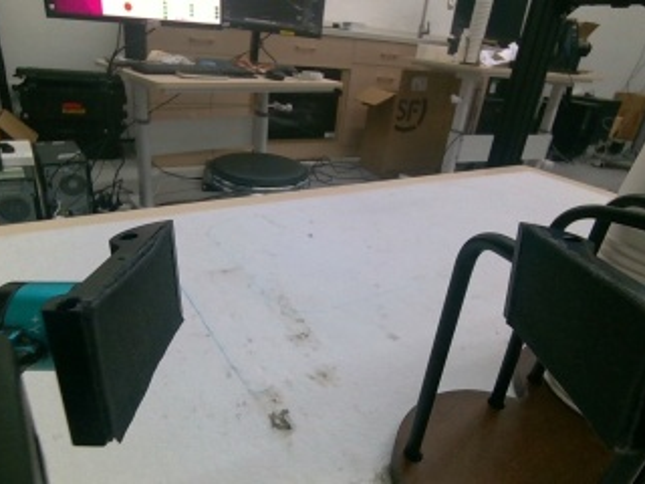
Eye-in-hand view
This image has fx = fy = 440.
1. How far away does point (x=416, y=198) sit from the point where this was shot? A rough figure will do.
approximately 0.58 meters
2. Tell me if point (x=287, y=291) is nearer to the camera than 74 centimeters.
yep
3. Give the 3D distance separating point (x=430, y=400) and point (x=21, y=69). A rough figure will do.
approximately 2.96 meters
